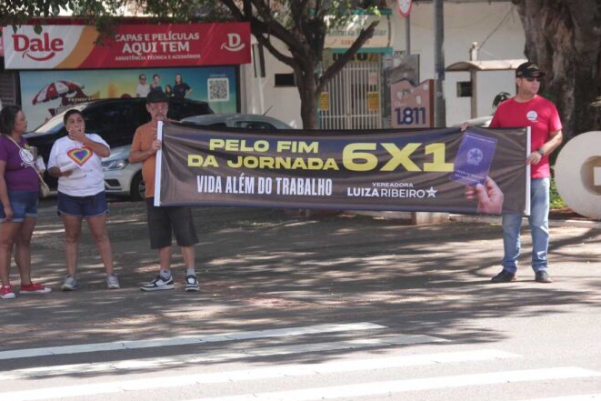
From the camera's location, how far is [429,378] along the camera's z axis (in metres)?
6.90

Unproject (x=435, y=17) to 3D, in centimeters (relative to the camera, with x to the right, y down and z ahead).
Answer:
(199, -268, 1671)

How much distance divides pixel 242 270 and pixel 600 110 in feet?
24.7

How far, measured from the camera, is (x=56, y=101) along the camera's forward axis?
27.5 meters

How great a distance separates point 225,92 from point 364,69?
474 cm

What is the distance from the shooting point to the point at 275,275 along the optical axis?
11.5 m

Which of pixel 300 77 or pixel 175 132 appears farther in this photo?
pixel 300 77

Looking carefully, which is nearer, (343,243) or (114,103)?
(343,243)

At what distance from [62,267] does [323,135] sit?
3432 mm

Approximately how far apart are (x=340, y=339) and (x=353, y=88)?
24451 mm

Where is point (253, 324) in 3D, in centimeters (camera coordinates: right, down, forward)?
(-37, 98, 897)

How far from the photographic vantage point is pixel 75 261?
1100 cm

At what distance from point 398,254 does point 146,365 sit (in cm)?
563

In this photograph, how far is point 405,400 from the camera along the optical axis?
21.0 feet

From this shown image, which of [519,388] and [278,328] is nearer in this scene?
[519,388]

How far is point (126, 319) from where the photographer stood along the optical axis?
9.31 metres

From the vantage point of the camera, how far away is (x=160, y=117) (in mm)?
10838

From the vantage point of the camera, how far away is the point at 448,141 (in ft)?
36.7

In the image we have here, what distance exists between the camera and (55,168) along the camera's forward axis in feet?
35.0

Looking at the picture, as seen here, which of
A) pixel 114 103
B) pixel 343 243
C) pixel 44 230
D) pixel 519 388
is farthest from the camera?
pixel 114 103

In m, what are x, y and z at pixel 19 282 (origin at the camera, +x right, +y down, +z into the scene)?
(-2.90, 0.84, 11.72)

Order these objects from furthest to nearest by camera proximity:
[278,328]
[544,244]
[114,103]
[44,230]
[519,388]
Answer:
1. [114,103]
2. [44,230]
3. [544,244]
4. [278,328]
5. [519,388]

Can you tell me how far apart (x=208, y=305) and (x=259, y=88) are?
71.2 feet
